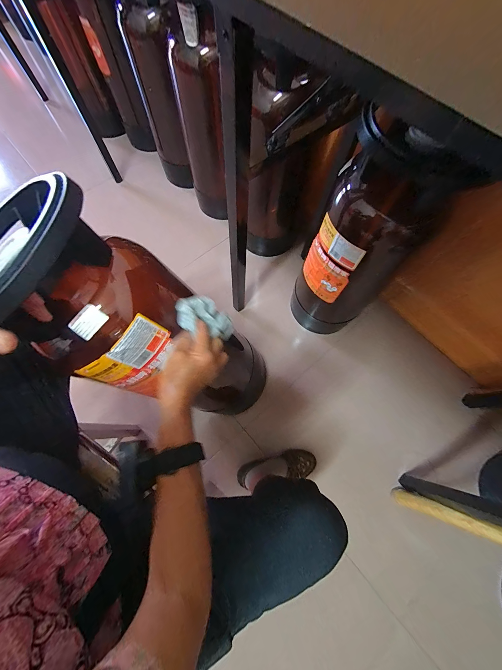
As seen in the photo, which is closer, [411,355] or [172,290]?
[172,290]

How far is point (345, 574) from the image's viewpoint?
77.9cm

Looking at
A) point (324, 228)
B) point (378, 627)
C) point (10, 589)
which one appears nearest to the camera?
point (10, 589)

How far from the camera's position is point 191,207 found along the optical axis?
3.534ft

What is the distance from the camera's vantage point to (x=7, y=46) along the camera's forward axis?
1.386 m

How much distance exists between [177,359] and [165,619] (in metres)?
0.245

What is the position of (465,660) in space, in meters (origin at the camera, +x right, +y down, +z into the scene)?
(0.518, 0.786, 0.598)

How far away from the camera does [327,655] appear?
64.6cm

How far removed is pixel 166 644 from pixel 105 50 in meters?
1.463

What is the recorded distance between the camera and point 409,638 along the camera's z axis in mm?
585

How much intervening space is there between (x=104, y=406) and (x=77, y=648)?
0.683m

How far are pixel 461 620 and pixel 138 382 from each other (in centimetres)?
104.1

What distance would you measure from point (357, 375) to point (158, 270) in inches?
28.42

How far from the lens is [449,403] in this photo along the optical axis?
0.809m

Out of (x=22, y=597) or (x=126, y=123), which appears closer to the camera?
(x=22, y=597)

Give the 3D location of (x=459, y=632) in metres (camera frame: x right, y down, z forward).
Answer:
(0.538, 0.768, 0.640)

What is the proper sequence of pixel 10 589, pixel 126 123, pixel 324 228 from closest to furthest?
pixel 10 589
pixel 324 228
pixel 126 123

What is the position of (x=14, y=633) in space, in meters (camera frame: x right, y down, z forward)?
(-0.155, 0.194, 0.160)

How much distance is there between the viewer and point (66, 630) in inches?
7.37

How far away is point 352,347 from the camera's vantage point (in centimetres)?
90.5

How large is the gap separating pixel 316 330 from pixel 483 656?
896mm

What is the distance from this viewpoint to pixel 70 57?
0.913 metres

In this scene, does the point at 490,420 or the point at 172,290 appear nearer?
the point at 172,290
